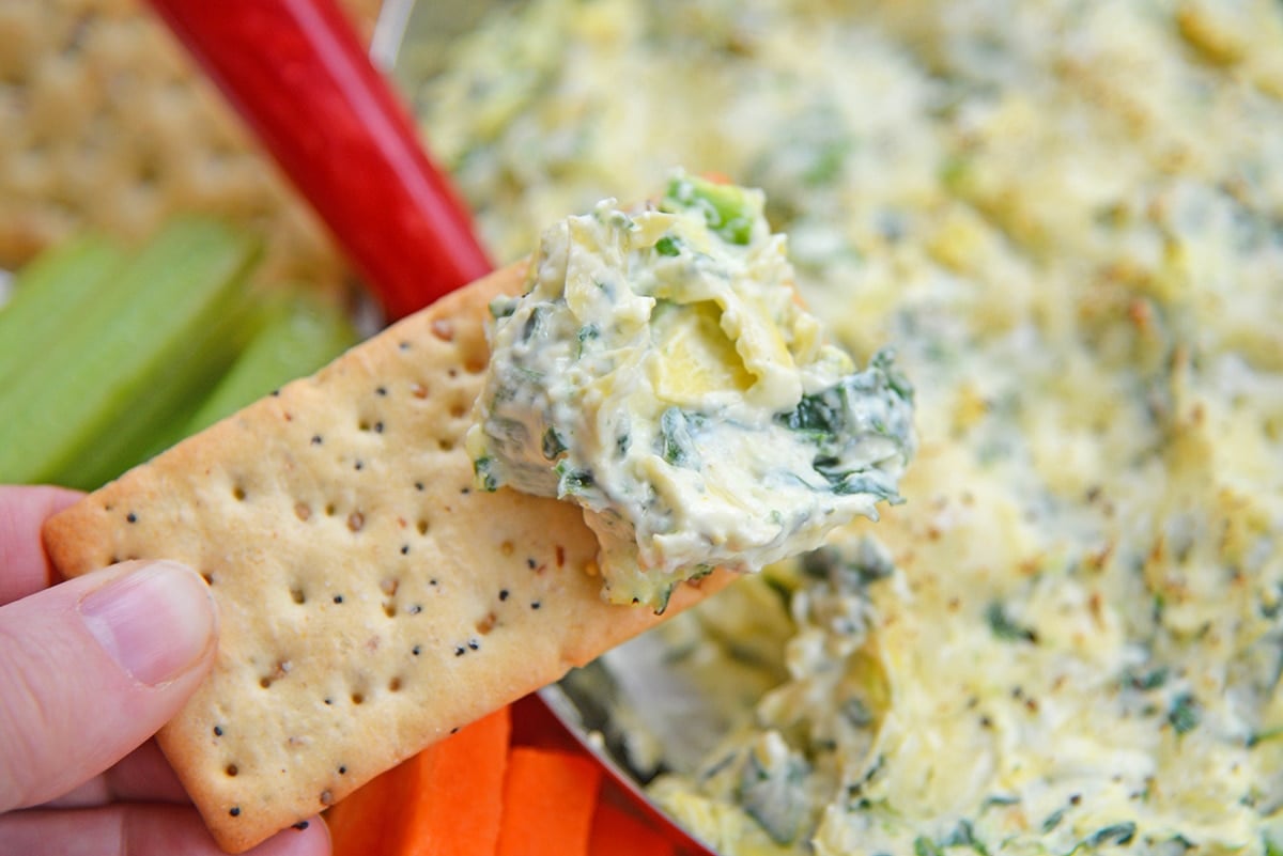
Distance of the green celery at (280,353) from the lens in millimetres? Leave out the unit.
198

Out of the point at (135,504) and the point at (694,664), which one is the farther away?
point at (694,664)

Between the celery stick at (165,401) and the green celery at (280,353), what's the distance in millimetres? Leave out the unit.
16

